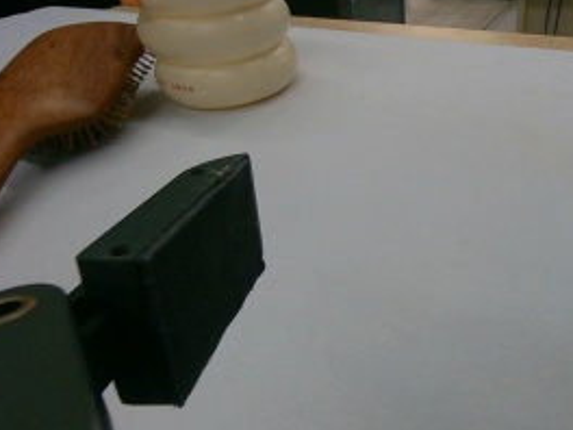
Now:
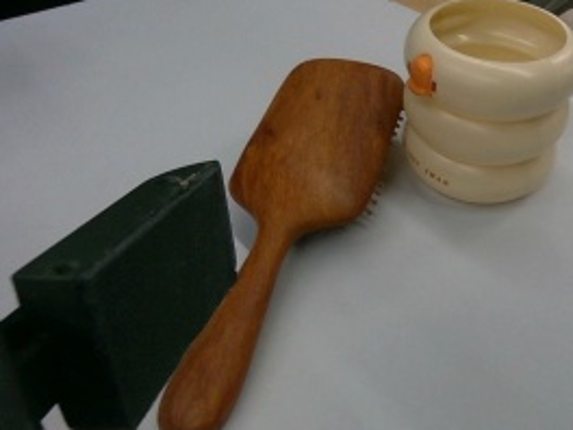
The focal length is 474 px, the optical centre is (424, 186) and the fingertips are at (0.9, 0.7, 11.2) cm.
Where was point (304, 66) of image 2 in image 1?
[43, 33]
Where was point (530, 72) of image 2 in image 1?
out of view
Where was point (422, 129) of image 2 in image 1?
[157, 49]
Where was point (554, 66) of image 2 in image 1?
out of view
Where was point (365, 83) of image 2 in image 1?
[102, 31]
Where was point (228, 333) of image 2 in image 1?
out of view
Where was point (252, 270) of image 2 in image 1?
out of view
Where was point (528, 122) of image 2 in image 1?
[242, 11]
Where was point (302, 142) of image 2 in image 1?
[33, 74]
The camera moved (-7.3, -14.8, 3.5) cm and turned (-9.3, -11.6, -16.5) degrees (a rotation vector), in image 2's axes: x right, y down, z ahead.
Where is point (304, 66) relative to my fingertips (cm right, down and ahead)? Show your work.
Same point in image 1: (43, 33)
Lens distortion: small
Corrected for the turn = (43, 33) rotated by (9.3, 11.6, 16.5) degrees = (221, -119)
Shift in y = -119 - 66 = -185 px
Pixels from centre = -119 - 186 = -305 px
Depth = (focal length × move down - pixels from centre × move ahead) / shift = (474 × (-14.8) - (-305) × 3.5) / (-185) = (-7015.2 - (-1067.5)) / (-185) = -5947.7 / (-185) = 32.1 cm
Right of the camera = (x - centre x) × depth / focal length = (304 - 424) × 32.1 / 474 = -8.1 cm
Down from the camera = (y - centre y) × depth / focal length = (66 - 186) × 32.1 / 474 = -8.1 cm
From the fingertips = (right, down, depth) - fingertips = (-8.1, -8.1, 32.1) - (0.9, 0.7, 11.2) = (-9.0, -8.8, 20.9) cm
Between the fingers? no
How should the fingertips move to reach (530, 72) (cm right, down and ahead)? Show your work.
Same point in image 1: out of view, so can't triangulate
Depth by eye ≈ 23.9 cm
Right of the camera = (x - centre x) × depth / focal length = (530 - 424) × 23.9 / 474 = 5.3 cm
Down from the camera = (y - centre y) × depth / focal length = (72 - 186) × 23.9 / 474 = -5.7 cm
From the fingertips = (right, down, depth) - fingertips = (5.3, -5.7, 23.9) - (0.9, 0.7, 11.2) = (4.4, -6.4, 12.7) cm
Between the fingers? no
